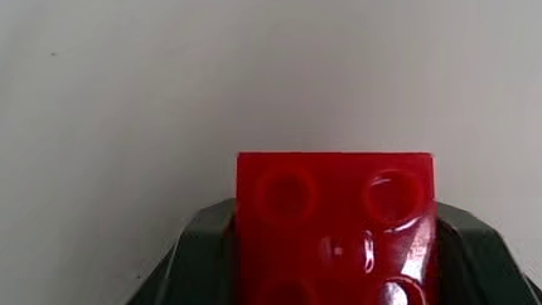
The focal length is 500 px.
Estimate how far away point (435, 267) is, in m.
0.08
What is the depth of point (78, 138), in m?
0.12
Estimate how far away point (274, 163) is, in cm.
7.9
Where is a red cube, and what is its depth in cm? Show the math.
Pixel: (334, 252)
Edges: (238, 255), (434, 255)
Size in the image = 434 - 238 = 196 px
Real size: about 3.1 cm
Depth = focal length * real size / size in the image = 500 * 3.1 / 196 = 7.9 cm
